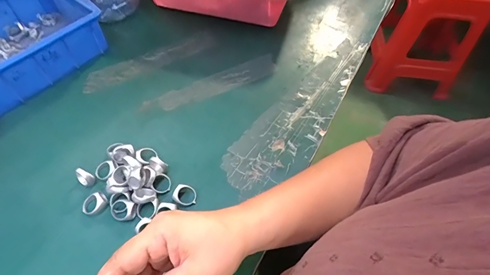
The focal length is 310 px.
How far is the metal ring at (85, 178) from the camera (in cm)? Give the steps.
Edge pixels: (75, 170), (95, 182)
True size ≈ 2.9 cm
Size in the image = √((95 − 75)² + (182 − 170)²) = 23 px
Depth = focal length × true size ÷ size in the image = 310 × 2.9 ÷ 23 = 39.1 cm
